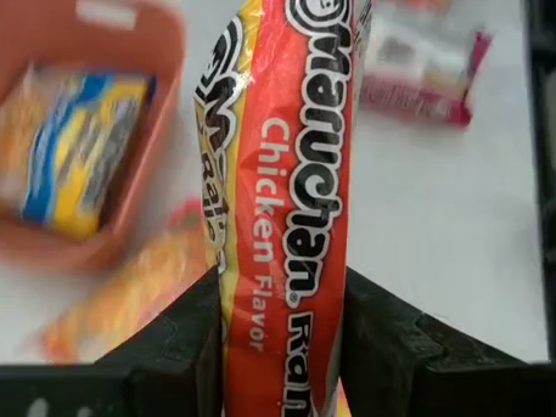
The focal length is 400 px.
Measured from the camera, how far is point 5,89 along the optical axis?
0.280 metres

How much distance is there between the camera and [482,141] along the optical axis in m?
0.362

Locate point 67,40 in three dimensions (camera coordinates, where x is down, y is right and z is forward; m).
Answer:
(-0.137, -0.172, 0.306)

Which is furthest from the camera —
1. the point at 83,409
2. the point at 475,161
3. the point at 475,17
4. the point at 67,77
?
the point at 475,17

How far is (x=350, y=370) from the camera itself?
8.4cm

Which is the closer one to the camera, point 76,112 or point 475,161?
point 76,112

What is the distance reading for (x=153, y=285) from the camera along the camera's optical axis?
9.42 inches

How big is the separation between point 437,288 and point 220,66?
0.271 m

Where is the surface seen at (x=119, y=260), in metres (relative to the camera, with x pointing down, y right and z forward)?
(0.038, -0.114, 0.274)

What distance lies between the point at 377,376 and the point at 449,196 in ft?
0.960

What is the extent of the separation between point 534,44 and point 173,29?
364 mm

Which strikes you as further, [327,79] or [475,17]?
[475,17]

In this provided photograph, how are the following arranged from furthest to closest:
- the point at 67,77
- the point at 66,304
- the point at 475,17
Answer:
the point at 475,17 → the point at 67,77 → the point at 66,304

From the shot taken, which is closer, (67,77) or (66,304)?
(66,304)

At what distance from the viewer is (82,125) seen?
271 mm

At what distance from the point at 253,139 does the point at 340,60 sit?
22mm

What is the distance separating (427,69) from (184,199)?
0.225 metres

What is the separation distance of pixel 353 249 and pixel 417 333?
241 mm

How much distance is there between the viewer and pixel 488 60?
1.322 feet

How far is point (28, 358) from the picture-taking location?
0.241 meters

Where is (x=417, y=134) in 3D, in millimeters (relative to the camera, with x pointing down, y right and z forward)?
(-65, 121, 356)

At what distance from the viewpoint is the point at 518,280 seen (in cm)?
31.4

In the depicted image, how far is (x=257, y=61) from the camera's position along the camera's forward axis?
7.6cm
